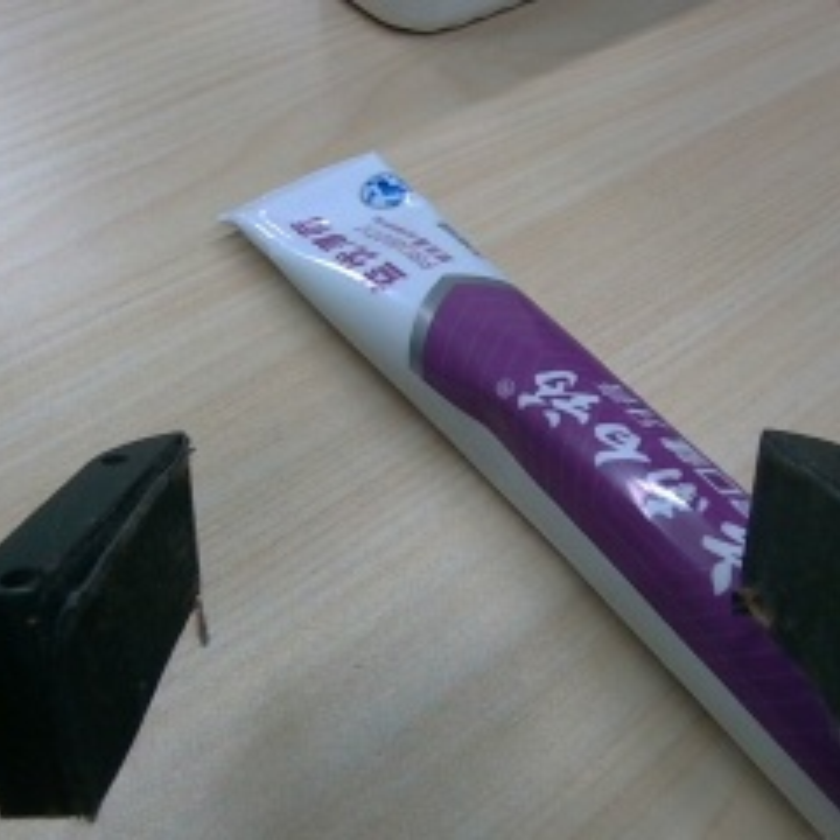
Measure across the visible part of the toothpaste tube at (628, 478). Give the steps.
Real size ≈ 2.9 cm
Edges: (556, 548), (677, 431)
Size in pixels = √((677 - 556)² + (548 - 431)²) = 168 px
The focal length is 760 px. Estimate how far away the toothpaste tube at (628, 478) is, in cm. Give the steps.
Depth = focal length × real size / size in pixels = 760 × 2.9 / 168 = 13.1 cm
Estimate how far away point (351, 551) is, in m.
0.142
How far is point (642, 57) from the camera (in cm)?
24.5
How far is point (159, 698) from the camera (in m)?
0.126
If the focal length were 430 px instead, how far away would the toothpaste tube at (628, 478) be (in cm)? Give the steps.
Depth = focal length × real size / size in pixels = 430 × 2.9 / 168 = 7.4 cm
